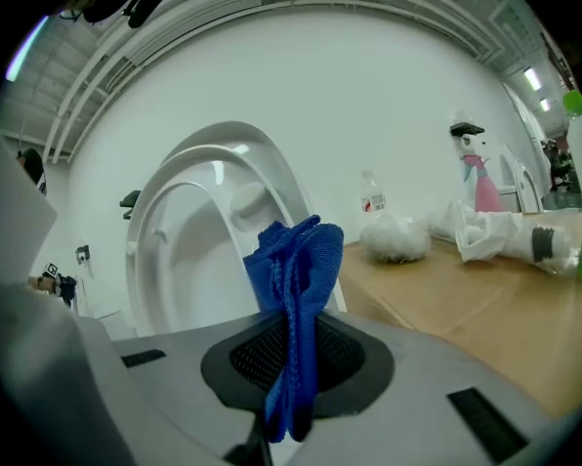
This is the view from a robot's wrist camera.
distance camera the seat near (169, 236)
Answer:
0.256 meters.
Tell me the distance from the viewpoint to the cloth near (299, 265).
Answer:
0.101 meters.
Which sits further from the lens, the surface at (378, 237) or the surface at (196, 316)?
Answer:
The surface at (378, 237).
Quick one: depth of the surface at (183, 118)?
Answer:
0.564 meters.
